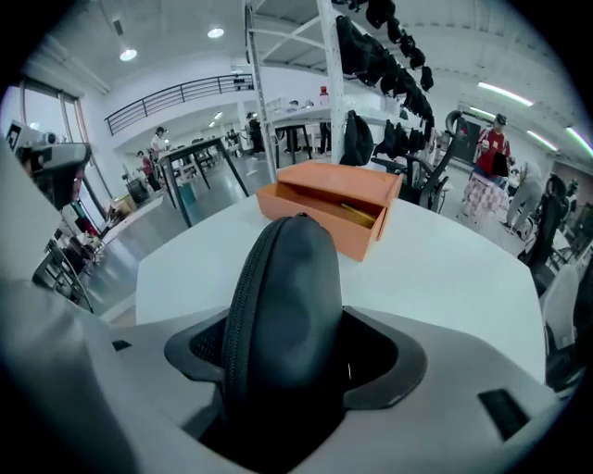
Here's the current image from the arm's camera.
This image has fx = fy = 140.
Q: What's the camera's distance to point (233, 193)?
[A] 191.2 cm
[B] 304.9 cm
A: A
Q: Between point (233, 193) and point (260, 298), how far is it?
[A] 215.8 cm
[B] 444.3 cm
A: A
Q: How far does point (214, 262) lie from the point of view of this shot?
[A] 41.1 cm
[B] 7.2 cm
[C] 12.9 cm
[D] 23.0 cm
A: D
Q: Tell me the depth offset from point (423, 216) to point (175, 155).
[A] 58.7 cm
[B] 111.0 cm
[C] 210.0 cm
A: A
Q: how far is point (175, 155) from point (365, 159) in real life
[A] 425.5 cm
[B] 242.0 cm
[C] 78.3 cm
[D] 137.7 cm
A: D
Q: what is distance of point (365, 159) to the camera
[A] 30.9 cm
[B] 49.5 cm
A: B
